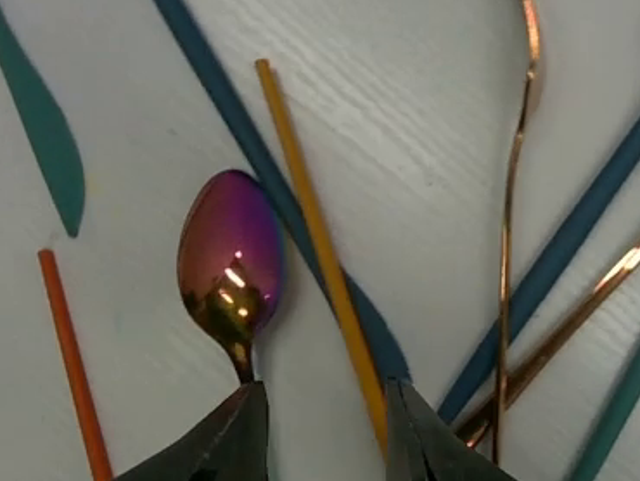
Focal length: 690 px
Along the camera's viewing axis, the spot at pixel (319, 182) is 21.2 centimeters out.
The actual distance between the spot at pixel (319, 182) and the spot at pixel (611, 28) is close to 9.5 centimeters.
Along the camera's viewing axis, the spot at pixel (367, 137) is 20.9 centimeters out.
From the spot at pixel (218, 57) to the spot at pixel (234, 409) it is 13.2 centimeters.
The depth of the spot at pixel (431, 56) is 20.7 centimeters.
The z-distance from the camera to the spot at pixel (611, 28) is 19.8 centimeters.
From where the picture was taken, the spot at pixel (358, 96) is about 21.0 centimeters away.
